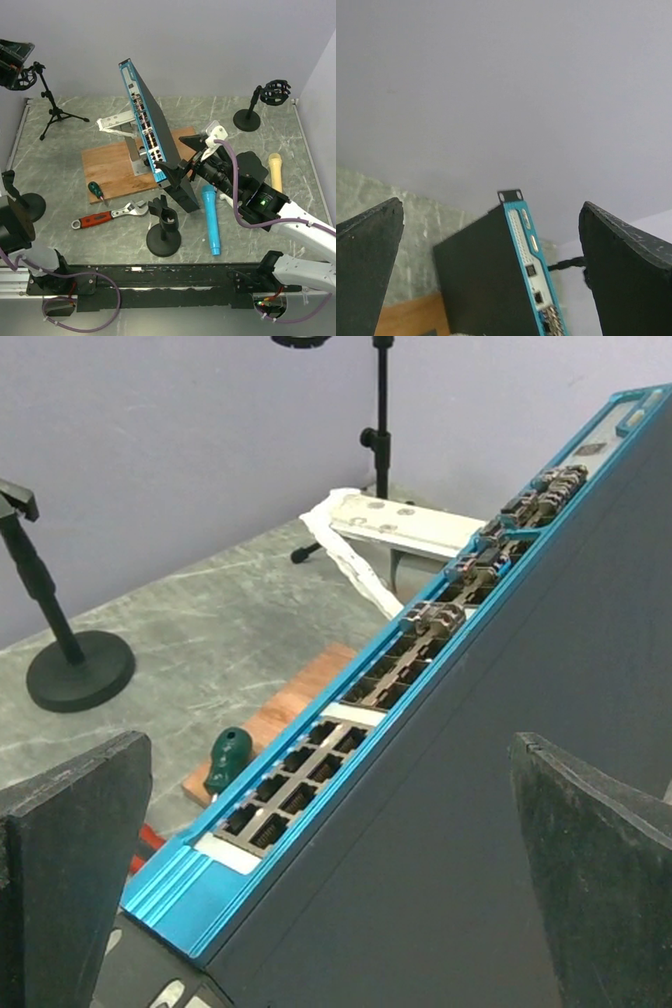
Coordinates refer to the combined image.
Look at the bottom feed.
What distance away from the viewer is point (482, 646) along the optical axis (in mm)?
238

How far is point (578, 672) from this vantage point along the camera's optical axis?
30.9cm

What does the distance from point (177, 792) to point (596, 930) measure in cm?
48.8

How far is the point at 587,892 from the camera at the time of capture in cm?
9.9

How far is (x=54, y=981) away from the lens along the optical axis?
105 mm

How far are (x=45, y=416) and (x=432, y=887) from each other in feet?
2.04

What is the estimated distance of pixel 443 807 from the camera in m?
0.23

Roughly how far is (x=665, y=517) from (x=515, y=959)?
0.29m

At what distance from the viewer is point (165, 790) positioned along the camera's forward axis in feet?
1.79

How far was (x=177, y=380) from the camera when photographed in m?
0.69

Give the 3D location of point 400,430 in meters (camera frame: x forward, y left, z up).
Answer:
(0.863, -0.093, 0.345)

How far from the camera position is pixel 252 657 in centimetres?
65.9

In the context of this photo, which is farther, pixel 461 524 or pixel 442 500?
pixel 442 500

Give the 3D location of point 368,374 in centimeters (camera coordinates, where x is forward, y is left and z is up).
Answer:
(85.1, -4.7, 42.0)

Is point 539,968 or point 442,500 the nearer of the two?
point 539,968

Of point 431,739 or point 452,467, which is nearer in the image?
point 431,739

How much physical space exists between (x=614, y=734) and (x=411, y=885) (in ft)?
0.66

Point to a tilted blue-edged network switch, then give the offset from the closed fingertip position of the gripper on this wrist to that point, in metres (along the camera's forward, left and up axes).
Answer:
(475, 701), offset (0.087, -0.057, 0.007)
